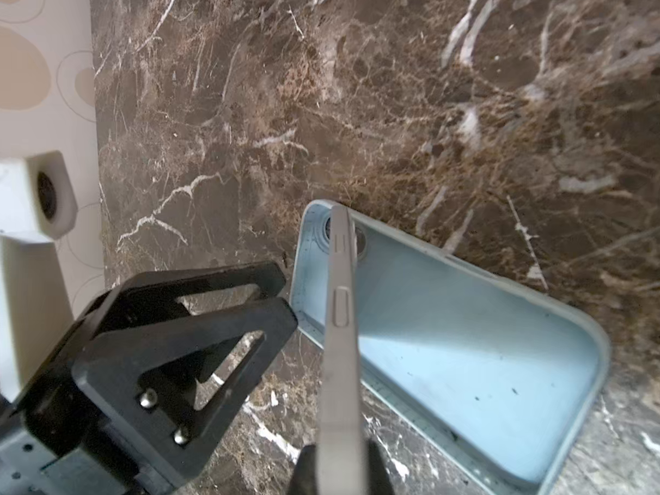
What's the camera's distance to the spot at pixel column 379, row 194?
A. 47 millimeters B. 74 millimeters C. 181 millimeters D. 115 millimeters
C
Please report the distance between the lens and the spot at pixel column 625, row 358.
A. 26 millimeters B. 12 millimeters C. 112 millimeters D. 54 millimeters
C
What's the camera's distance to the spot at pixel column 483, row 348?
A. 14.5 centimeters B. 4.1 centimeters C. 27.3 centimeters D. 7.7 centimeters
A
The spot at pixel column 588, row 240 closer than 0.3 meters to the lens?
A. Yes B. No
A
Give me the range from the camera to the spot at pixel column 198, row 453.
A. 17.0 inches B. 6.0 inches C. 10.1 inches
B
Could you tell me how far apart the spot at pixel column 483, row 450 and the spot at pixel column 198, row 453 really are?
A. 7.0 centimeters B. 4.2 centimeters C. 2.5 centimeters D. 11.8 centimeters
D
